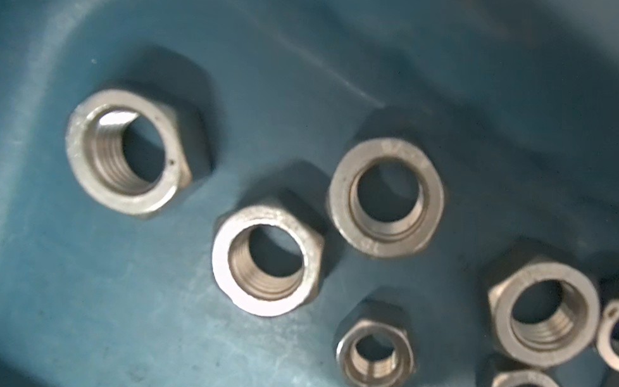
> Depth to point column 240, row 65, please. Give it in centimetres. Digits only.
10.1
> am i right that point column 540, row 158 is further from camera than point column 174, row 215
(yes/no)
no
> Measure point column 245, row 282 to point column 540, row 158, straight line. Give it in centimetres. Digits only.
7.2
> Which is the closer of the two, point column 83, row 320 or point column 512, row 230?
point column 512, row 230
> Tell me the distance from the camera to point column 245, row 282. Give it in centimetres. Digits only.
9.9
> How far is it from point column 31, row 123 over to point column 240, row 65 in centimetres? Digits only.
4.6
> Distance from point column 83, row 320 to point column 512, row 230 in centimetres? Digits only.
11.0
> How far back from the lens is point column 31, row 123 in centimetres? Digits only.
10.8
